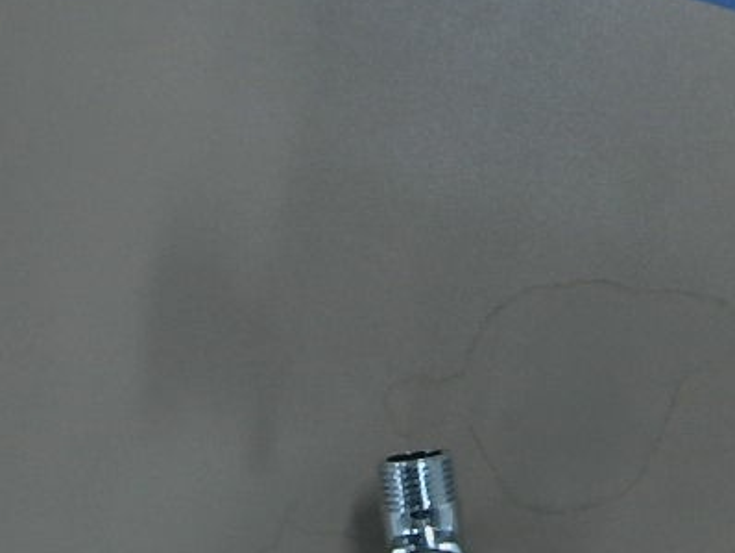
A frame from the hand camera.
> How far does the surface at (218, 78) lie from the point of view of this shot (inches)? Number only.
10.0
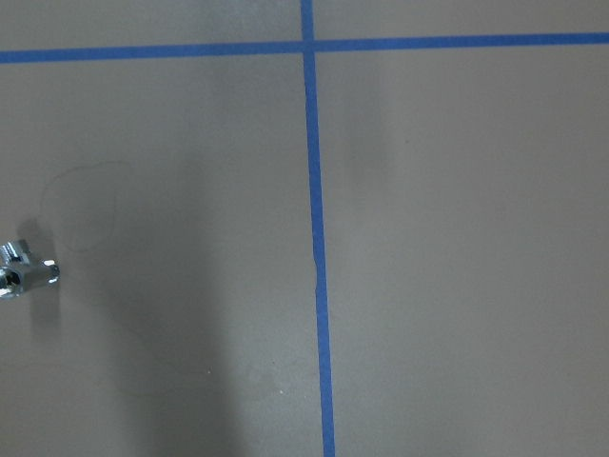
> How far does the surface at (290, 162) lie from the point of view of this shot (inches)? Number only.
14.8
